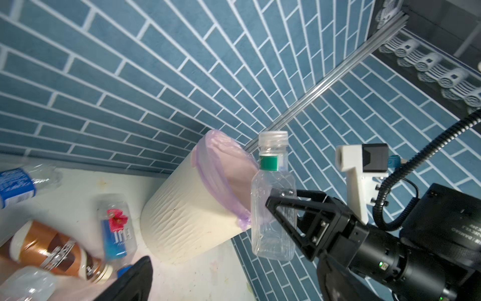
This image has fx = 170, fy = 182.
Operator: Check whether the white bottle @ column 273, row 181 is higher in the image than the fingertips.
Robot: Yes
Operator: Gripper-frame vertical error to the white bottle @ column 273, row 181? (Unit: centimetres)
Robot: Down by 2.9 centimetres
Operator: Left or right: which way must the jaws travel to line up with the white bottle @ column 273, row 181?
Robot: Right
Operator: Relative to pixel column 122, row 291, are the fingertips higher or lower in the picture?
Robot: Higher
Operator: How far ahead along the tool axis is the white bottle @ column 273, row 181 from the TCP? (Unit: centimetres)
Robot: 12.4 centimetres
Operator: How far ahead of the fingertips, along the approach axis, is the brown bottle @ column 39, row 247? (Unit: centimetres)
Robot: 12.9 centimetres
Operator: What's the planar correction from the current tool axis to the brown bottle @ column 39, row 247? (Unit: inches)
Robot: Left by 12.3 inches, down by 5.7 inches
